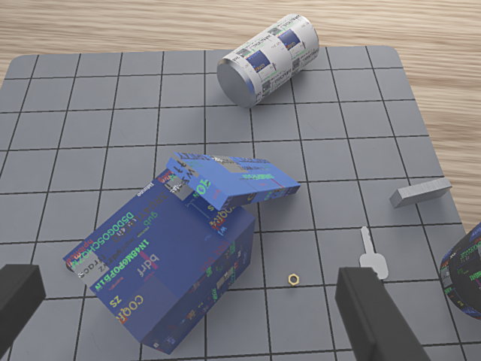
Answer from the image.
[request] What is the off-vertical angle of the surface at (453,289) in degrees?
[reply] 6
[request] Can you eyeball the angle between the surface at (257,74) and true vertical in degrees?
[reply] 47
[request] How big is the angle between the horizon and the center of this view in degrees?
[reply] 61
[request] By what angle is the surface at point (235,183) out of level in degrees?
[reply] 51
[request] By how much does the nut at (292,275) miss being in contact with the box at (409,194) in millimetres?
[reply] 131
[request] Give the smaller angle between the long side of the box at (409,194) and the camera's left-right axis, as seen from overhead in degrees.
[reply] 15
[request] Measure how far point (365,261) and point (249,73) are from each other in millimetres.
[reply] 232
